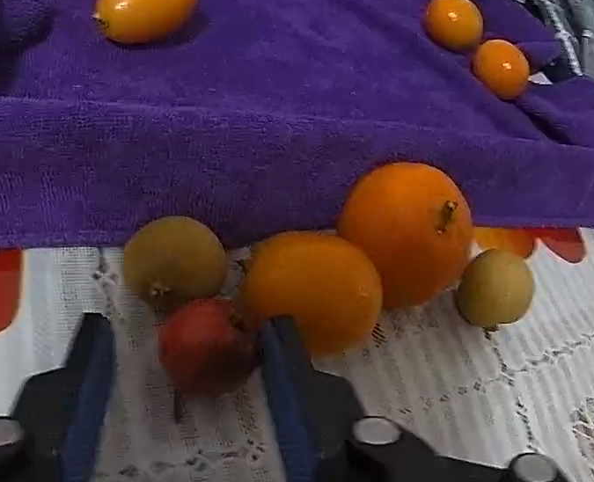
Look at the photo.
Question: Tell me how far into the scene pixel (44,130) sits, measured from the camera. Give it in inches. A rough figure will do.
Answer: Roughly 4 inches from the viewpoint.

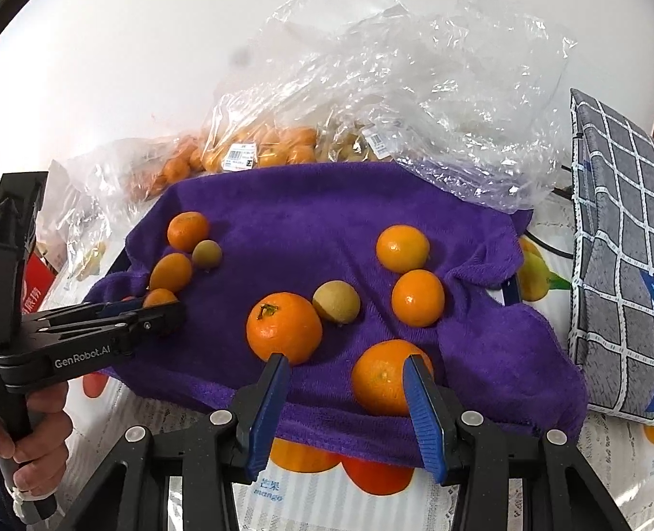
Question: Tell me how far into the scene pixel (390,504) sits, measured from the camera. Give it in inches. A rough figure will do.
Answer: Roughly 4 inches from the viewpoint.

